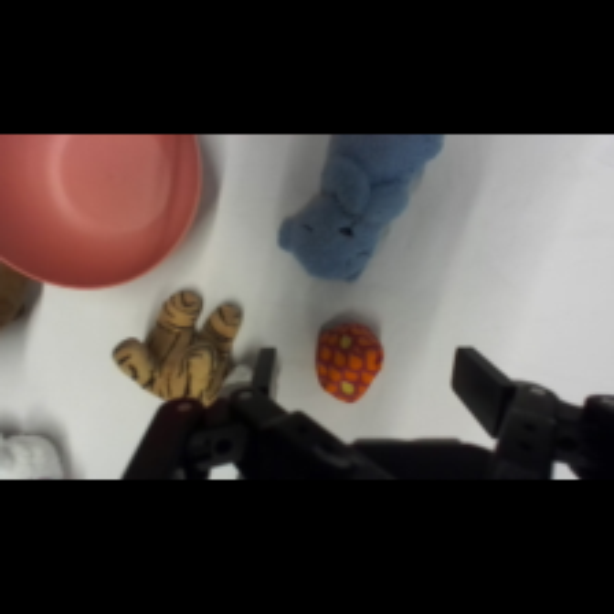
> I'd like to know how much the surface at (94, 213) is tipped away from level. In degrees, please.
2 deg
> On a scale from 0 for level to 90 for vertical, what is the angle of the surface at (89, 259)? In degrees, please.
61 deg
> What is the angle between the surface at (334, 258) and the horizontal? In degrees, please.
31 deg
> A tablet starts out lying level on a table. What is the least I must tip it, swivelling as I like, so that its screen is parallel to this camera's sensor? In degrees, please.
13 deg
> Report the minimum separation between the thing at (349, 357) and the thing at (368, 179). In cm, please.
4.0 centimeters
